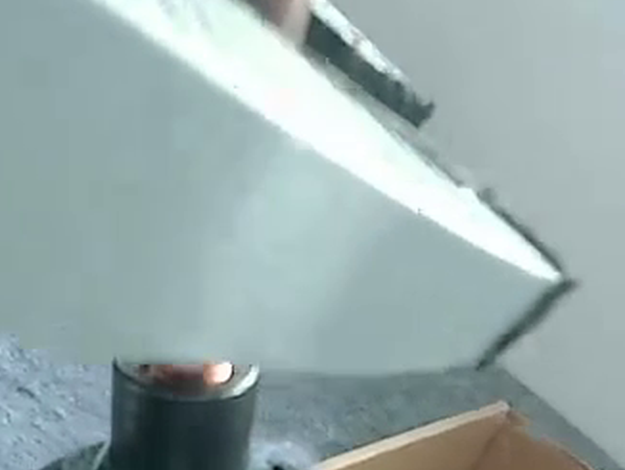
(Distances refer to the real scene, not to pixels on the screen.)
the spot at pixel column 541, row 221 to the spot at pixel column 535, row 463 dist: 17.3 centimeters
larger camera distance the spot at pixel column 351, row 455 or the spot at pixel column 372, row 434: the spot at pixel column 372, row 434
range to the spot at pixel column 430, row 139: 53.9 centimeters
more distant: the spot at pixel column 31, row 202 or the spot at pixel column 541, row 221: the spot at pixel column 541, row 221
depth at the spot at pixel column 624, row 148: 46.8 centimeters
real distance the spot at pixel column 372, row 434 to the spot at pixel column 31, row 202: 35.9 centimeters
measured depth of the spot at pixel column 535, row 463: 36.0 centimeters
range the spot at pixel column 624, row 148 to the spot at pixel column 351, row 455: 26.4 centimeters
